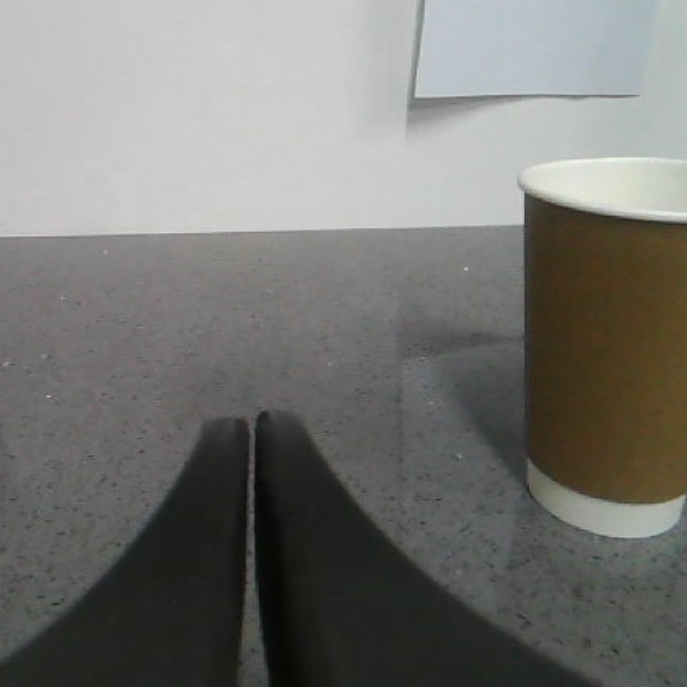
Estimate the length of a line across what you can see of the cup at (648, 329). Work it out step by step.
True size ≈ 15.0 cm
Edge pixels: (648, 158), (648, 538)
Size in the image = 538 - 158 = 380 px
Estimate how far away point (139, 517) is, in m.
0.318
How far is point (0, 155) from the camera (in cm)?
67.2
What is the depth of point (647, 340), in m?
0.273
